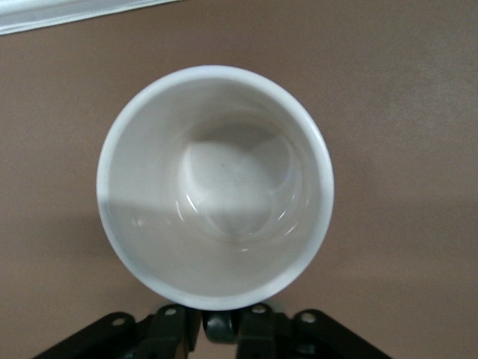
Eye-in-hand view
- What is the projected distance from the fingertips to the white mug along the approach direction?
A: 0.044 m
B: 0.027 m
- B: 0.027 m
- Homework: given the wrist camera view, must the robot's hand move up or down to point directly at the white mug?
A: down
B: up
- B: up
